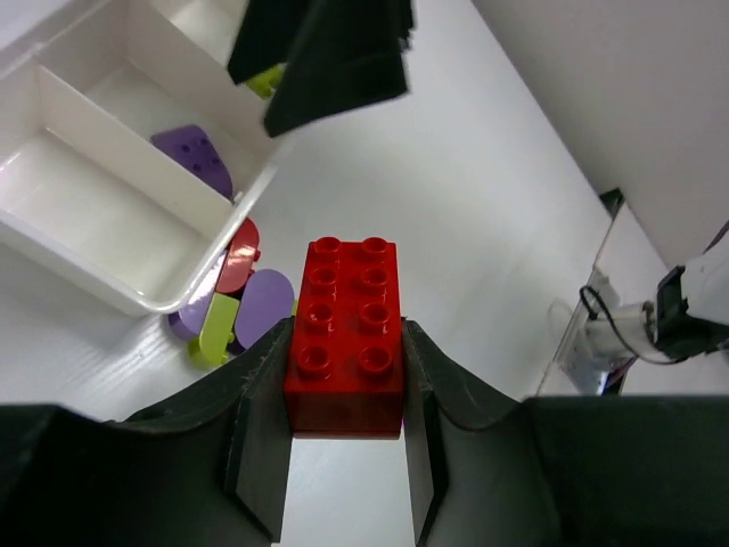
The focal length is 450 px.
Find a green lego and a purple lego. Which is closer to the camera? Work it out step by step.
Green lego: at (206, 348), depth: about 28.9 cm
Purple lego: at (188, 145), depth: about 32.6 cm
Compare the depths: 28.9 < 32.6
Answer: green lego
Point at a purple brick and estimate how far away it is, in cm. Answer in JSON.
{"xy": [186, 321], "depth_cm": 28.6}
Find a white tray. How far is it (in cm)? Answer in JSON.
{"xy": [97, 205], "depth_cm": 30.0}
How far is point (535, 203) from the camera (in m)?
0.622
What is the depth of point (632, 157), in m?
0.735
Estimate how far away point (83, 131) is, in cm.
28.1
